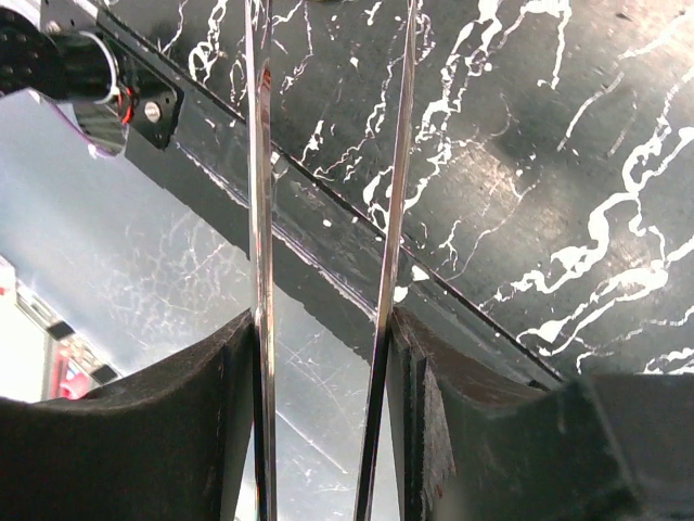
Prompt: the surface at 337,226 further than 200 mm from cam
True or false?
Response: True

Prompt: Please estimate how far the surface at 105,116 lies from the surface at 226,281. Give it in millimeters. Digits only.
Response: 225

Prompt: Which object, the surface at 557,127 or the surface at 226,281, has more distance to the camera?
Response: surface at 226,281

